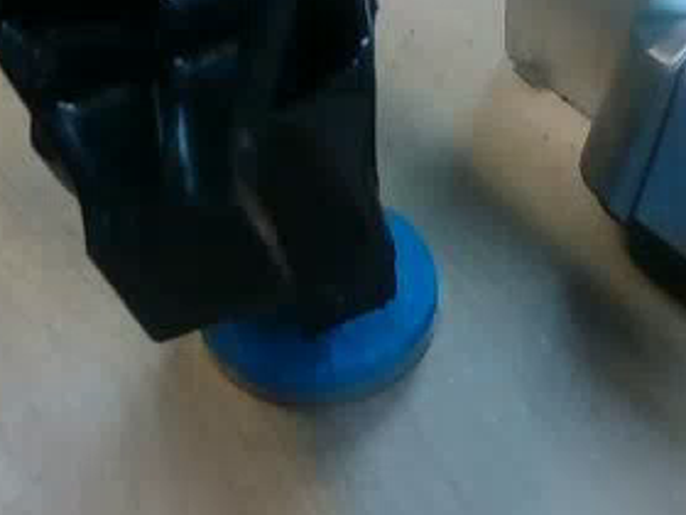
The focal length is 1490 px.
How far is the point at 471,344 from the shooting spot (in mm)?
310

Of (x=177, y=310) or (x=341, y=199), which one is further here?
(x=341, y=199)

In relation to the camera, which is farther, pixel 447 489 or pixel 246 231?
pixel 447 489

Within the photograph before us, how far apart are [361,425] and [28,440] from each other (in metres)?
0.066

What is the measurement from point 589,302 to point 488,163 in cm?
5.0

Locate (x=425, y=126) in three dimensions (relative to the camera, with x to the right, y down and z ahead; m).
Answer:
(0.020, -0.031, 0.361)

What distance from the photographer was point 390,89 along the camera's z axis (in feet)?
1.220

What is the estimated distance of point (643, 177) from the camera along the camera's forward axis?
0.302 metres

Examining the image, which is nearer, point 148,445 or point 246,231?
point 246,231

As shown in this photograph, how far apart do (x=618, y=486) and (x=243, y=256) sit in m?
0.118

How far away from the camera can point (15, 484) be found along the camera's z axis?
290 mm

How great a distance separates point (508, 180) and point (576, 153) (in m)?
0.019

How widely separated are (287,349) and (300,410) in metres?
0.013

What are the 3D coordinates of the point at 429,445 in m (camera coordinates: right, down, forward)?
(0.017, 0.037, 0.292)

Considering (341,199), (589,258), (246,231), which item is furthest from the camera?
(589,258)

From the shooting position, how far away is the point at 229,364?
30.0 centimetres

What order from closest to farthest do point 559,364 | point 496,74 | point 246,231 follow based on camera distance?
1. point 246,231
2. point 559,364
3. point 496,74

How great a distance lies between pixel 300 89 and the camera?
22.9 cm

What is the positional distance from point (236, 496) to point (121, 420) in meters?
0.031

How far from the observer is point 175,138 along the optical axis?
19.0 centimetres

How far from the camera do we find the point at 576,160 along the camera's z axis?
1.147 ft

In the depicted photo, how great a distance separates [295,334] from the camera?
29.8 centimetres

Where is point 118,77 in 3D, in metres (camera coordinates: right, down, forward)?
(-0.030, -0.024, 0.202)
